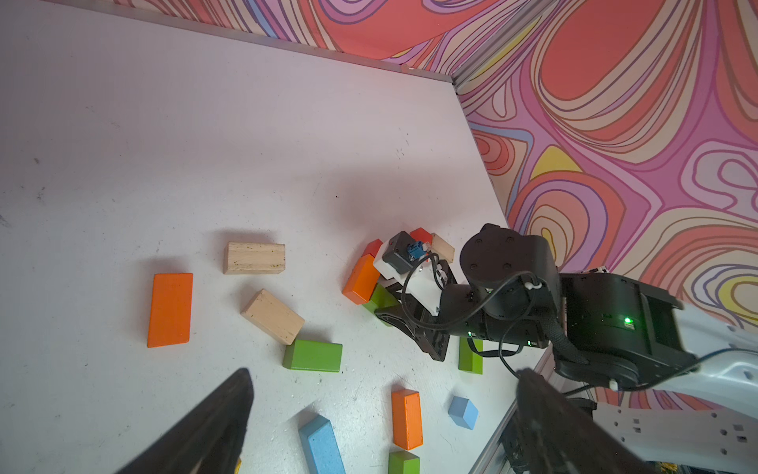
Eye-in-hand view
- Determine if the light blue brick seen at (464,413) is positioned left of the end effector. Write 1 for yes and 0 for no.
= 0
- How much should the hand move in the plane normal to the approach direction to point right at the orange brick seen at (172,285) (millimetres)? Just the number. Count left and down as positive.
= 192, 62
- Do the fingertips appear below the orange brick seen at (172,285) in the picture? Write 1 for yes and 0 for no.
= 1
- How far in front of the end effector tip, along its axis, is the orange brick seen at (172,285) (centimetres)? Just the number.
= 13.5
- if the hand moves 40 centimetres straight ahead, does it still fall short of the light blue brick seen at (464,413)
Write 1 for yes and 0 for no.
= 0
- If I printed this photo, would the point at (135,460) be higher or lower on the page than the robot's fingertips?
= lower
